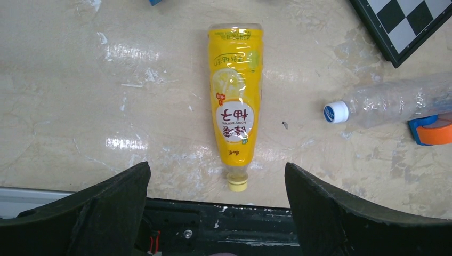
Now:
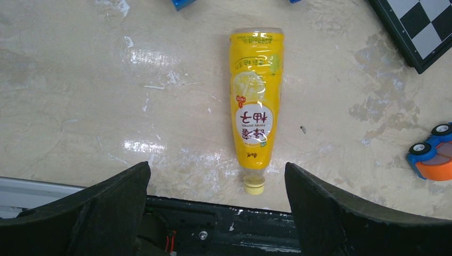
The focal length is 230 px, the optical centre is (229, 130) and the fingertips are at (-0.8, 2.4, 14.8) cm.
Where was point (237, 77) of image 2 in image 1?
[217, 74]
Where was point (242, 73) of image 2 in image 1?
[221, 70]
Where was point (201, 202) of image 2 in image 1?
[185, 201]
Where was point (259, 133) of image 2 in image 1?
[240, 130]
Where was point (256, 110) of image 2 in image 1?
[236, 107]
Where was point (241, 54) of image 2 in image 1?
[220, 50]
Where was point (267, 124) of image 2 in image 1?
[248, 121]
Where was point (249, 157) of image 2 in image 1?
[231, 154]
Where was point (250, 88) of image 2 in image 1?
[230, 86]
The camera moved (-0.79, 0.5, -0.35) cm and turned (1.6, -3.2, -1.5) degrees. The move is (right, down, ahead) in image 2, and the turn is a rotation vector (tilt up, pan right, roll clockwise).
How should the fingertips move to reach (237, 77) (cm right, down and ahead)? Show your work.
In image 1: (217, 74)
Lens distortion: small
With the camera's turn undone = (217, 74) rotated by (-1.6, 3.2, 1.5) degrees = (231, 81)
Parallax in x = 231 - 237 = -6 px, too small to triangulate
Depth by eye ≈ 26.7 cm
Right of the camera = (x - centre x) · depth / focal length = (237 - 229) · 26.7 / 230 = 0.9 cm
Down from the camera = (y - centre y) · depth / focal length = (77 - 130) · 26.7 / 230 = -6.2 cm
Offset = (right, down, depth) - fingertips = (0.9, -6.2, 26.7) - (-0.8, 2.4, 14.8) = (1.7, -8.6, 11.9) cm
Between the fingers? no
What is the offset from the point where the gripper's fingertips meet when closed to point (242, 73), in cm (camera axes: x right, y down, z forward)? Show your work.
In image 1: (221, 70)
Lens distortion: small
With the camera's turn undone = (221, 70) rotated by (-1.6, 3.2, 1.5) degrees = (235, 77)
Parallax in x = 235 - 242 = -7 px, too small to triangulate
Depth by eye ≈ 26.3 cm
Right of the camera = (x - centre x) · depth / focal length = (242 - 229) · 26.3 / 230 = 1.5 cm
Down from the camera = (y - centre y) · depth / focal length = (73 - 130) · 26.3 / 230 = -6.5 cm
Offset = (right, down, depth) - fingertips = (1.5, -6.5, 26.3) - (-0.8, 2.4, 14.8) = (2.3, -8.9, 11.5) cm
Between the fingers? no
